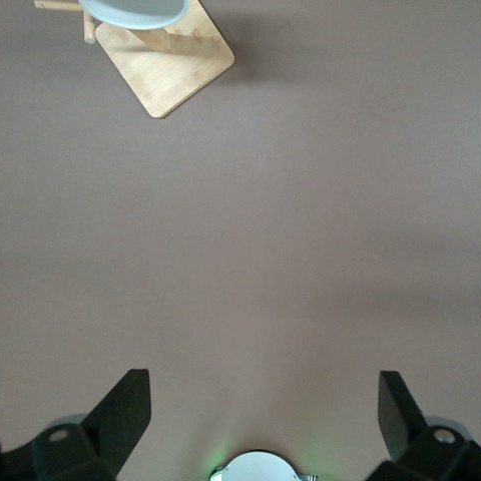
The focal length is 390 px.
how should the end effector move to reach the white cup, relative to itself
=> Left by 11.9 centimeters, then up by 26.9 centimeters, then forward by 24.5 centimeters
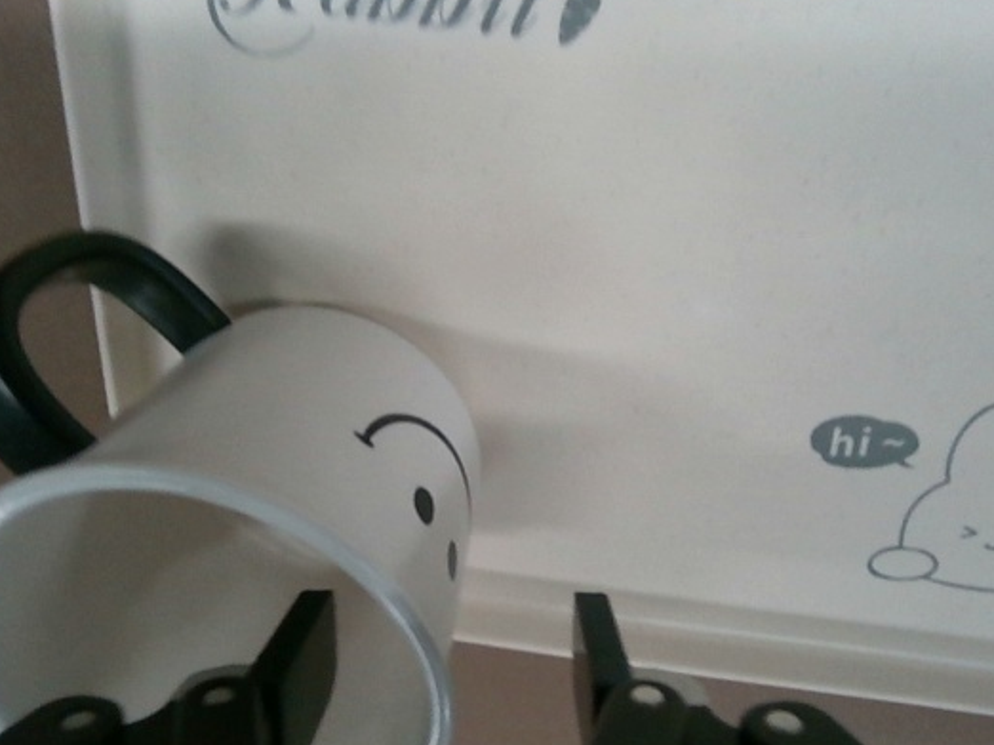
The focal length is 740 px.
how should the end effector move to reach the cup, relative to itself
=> Left by 2.3 centimeters, then up by 5.2 centimeters, then back by 3.2 centimeters
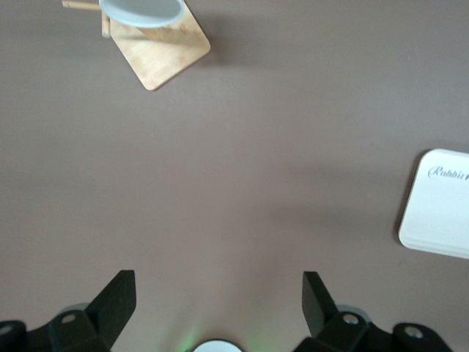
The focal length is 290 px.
how should the end effector move to reach the white cup, relative to itself
=> Left by 11.1 centimeters, then up by 25.5 centimeters, then forward by 21.9 centimeters
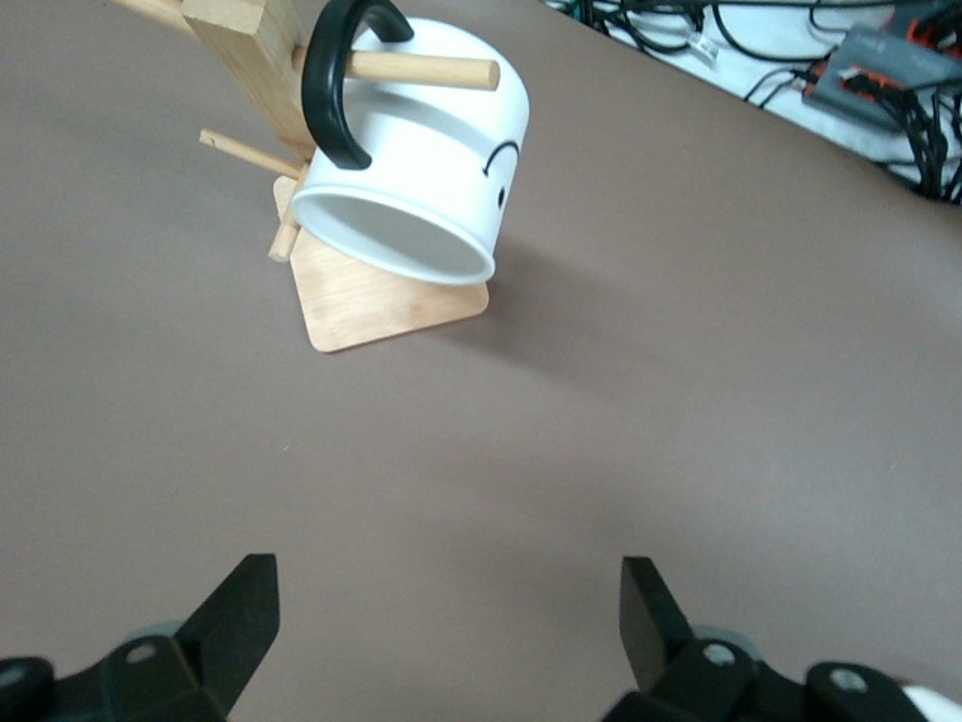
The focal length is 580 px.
how should the end effector move to reach the white cup, relative to itself
=> Left by 0.5 centimeters, then up by 14.0 centimeters, then forward by 8.0 centimeters
